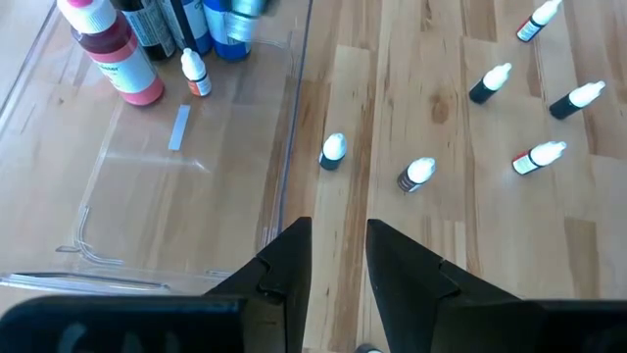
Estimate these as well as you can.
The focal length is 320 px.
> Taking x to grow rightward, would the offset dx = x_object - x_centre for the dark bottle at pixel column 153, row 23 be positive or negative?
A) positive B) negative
B
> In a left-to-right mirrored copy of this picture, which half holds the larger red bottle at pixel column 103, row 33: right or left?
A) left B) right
B
